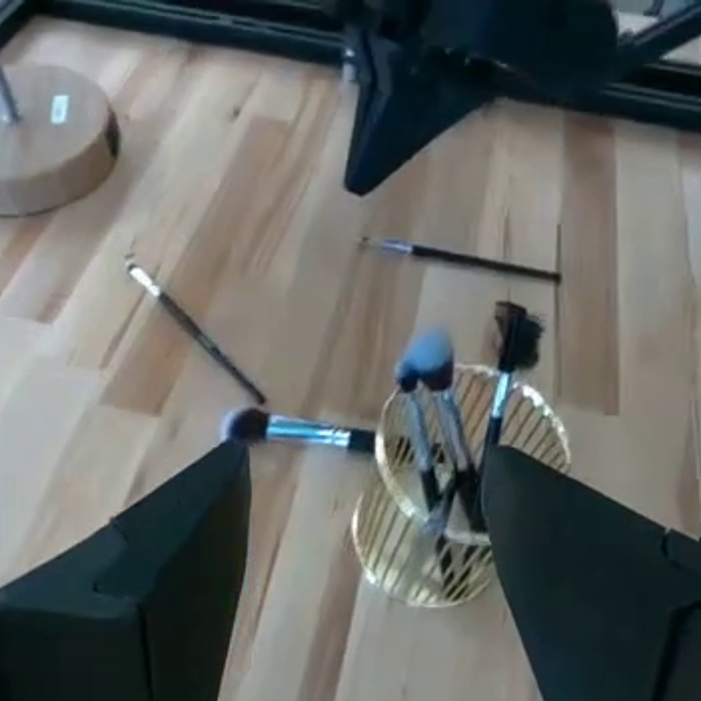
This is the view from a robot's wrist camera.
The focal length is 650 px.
Measured along the approach axis, the fingertips are short of the makeup brush at [250, 426] by 23 cm.
For the fingers to line up with the makeup brush at [250, 426], the hand should shift 5 cm left.
